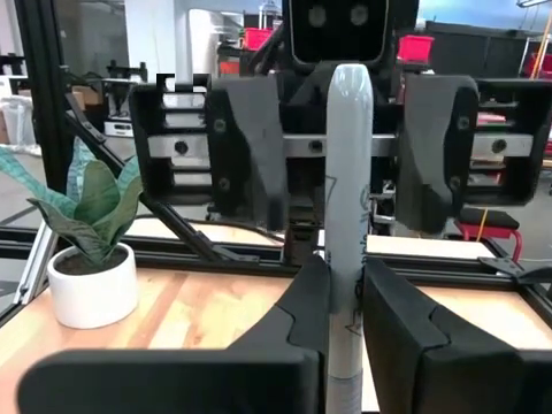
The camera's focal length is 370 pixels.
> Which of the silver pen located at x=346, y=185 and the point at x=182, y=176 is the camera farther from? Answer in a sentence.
The point at x=182, y=176 is further away.
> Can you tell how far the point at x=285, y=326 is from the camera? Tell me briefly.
Looks like 6 cm.
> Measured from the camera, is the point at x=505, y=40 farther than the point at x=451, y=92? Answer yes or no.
yes
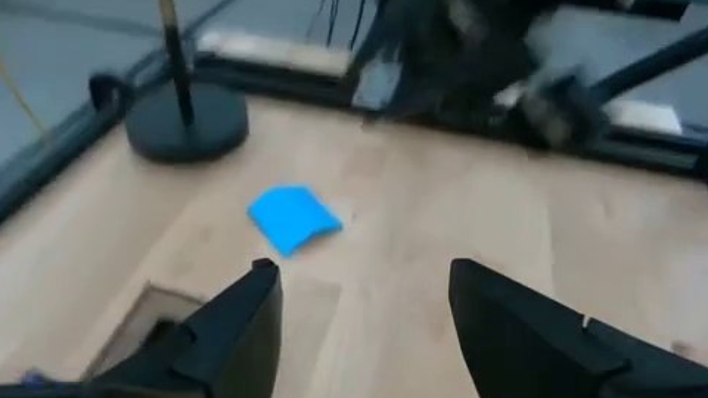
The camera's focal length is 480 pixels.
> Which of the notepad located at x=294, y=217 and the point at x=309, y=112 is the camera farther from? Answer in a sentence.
The point at x=309, y=112 is further away.
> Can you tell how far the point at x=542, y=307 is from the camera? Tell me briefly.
Looks like 8 cm.
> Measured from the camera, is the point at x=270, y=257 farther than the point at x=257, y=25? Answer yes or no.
no
